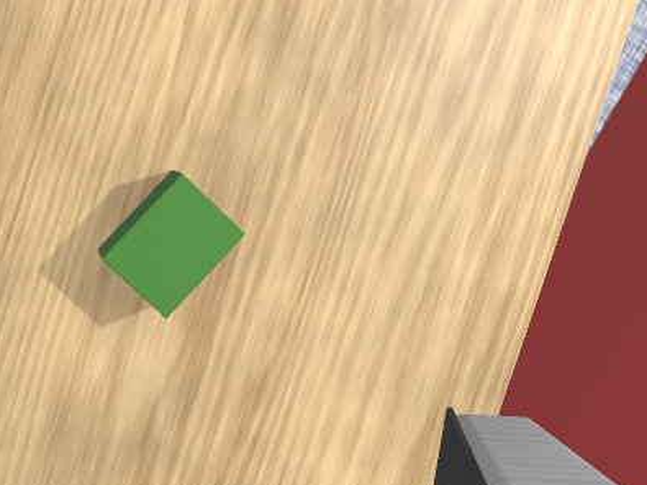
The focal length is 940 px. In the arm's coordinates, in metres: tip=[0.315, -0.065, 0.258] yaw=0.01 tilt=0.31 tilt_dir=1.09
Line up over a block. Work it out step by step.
Block: at (169, 243)
Going straight down, the gripper lands at: (86, 204)
Error right in the image ≈ 0.036 m
Error up in the image ≈ -0.012 m
Image right, in the arm's axes = (cos(yaw), sin(yaw)) = (cos(0.01), sin(0.01)) = (1.000, 0.010)
Image up, in the arm's axes = (-sin(yaw), cos(yaw)) = (-0.010, 1.000)
Move = error right × image right + error up × image up = 0.036 × (1.000, 0.010) + (-0.012) × (-0.010, 1.000) = (0.036, -0.012) m
Target = tip + move = (0.315, -0.065) + (0.036, -0.012) = (0.351, -0.077) m
Distance to move = √(0.036² + (-0.012)²) = 0.038 m
Lined up before the move (within 0.02 m)? 0.038 ≥ 0.02, so no
